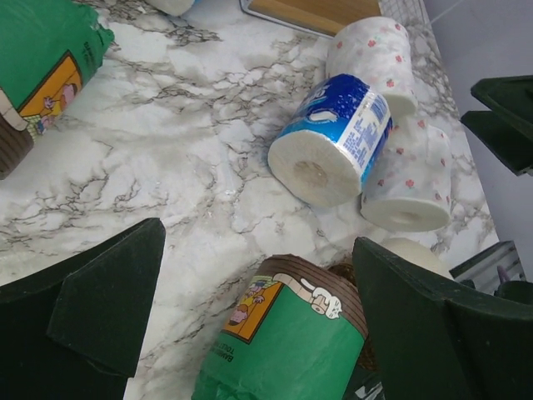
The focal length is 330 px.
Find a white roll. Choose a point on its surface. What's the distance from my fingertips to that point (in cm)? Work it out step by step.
Where the fingertips would meet: pixel (254, 245), depth ≈ 14.9 cm
White roll: pixel (405, 193), depth ≈ 38.4 cm
Forward = object depth − fingertip depth = 38.4 − 14.9 = 23.5 cm
Right of the fingertips ≈ 16.9 cm
Down from the fingertips ≈ -3.1 cm
Total distance = √(forward² + right² + down²) = √(23.5² + 16.9² + (-3.1)²) = 29.1 cm
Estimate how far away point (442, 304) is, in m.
0.081
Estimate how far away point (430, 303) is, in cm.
8.6
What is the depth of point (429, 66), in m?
0.671
